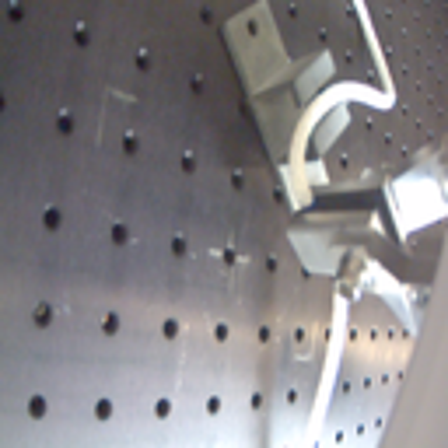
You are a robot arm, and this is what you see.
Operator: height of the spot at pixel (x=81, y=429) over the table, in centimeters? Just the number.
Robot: 0.0
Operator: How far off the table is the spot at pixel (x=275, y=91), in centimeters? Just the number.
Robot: 1.7
